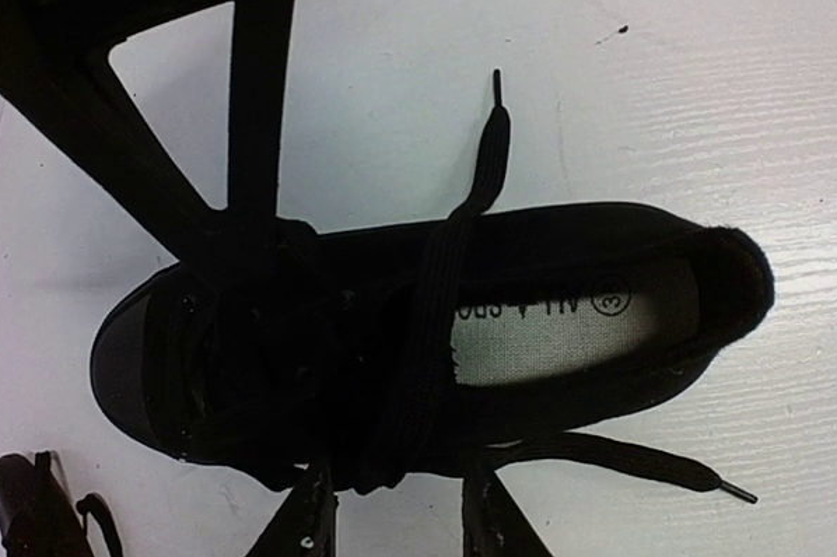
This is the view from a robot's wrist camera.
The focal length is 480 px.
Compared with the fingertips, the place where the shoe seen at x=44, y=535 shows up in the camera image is lower.
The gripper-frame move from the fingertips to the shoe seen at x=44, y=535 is 8.9 inches to the left, 6.6 inches down and 1.4 inches forward.
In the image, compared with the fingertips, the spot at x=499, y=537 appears lower.
